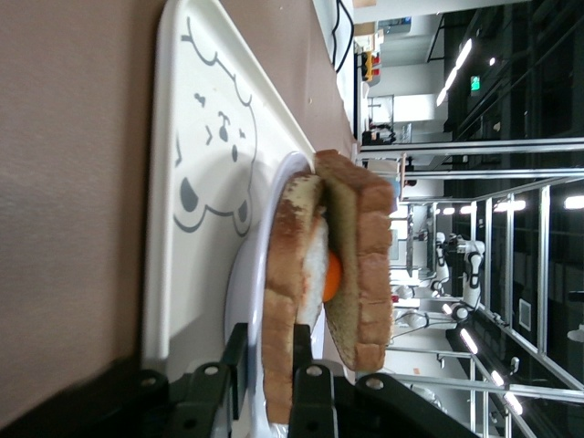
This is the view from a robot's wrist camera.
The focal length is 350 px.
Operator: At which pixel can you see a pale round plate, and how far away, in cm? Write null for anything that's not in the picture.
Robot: (242, 292), 20.5 cm
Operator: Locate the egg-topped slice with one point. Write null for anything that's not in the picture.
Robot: (287, 274)
